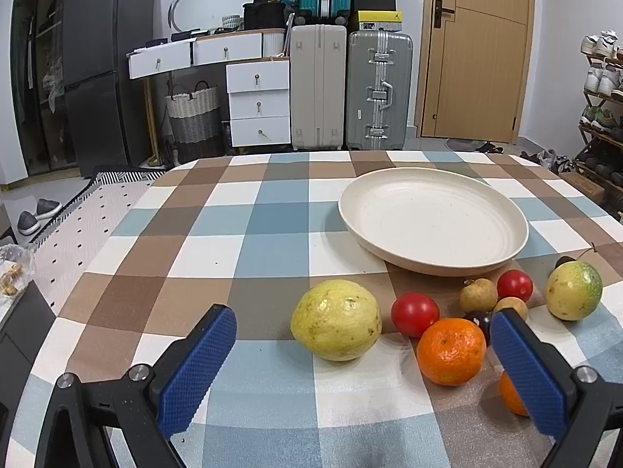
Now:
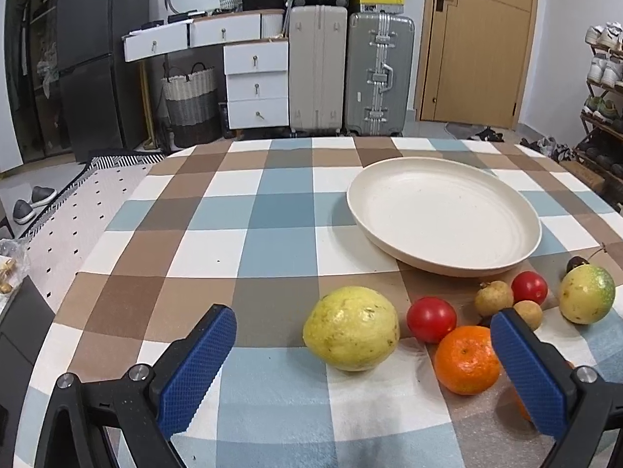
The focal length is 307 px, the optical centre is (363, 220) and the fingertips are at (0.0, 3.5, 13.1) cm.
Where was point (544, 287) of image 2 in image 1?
[529, 284]
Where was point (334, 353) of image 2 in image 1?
[318, 341]
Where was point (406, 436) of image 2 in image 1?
[389, 425]
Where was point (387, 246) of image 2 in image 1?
[376, 248]
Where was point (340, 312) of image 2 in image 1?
[323, 302]
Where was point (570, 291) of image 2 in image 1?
[555, 287]
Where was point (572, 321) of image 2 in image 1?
[559, 317]
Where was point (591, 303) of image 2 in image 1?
[577, 299]
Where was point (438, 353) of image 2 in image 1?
[419, 345]
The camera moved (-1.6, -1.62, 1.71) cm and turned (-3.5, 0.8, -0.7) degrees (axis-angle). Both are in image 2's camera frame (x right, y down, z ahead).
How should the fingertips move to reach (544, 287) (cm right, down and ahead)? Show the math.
Match in image 1: (529, 284)
Lens distortion: too large to triangulate
Depth by eye ≈ 25.9 cm
Right of the camera ≈ 17.9 cm
Down from the camera ≈ 6.7 cm
Offset = (right, down, depth) − fingertips = (17.9, 6.7, 25.9) − (0.0, 3.5, 13.1) = (17.9, 3.2, 12.8) cm
Would the fingertips close on that exact spot? no
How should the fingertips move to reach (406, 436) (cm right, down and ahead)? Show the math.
Match in image 1: (389, 425)
Lens distortion: too large to triangulate
Depth by eye ≈ 17.2 cm
Right of the camera ≈ 3.0 cm
Down from the camera ≈ 15.0 cm
Offset = (right, down, depth) − fingertips = (3.0, 15.0, 17.2) − (0.0, 3.5, 13.1) = (3.0, 11.5, 4.1) cm
Would the fingertips close on that exact spot? no
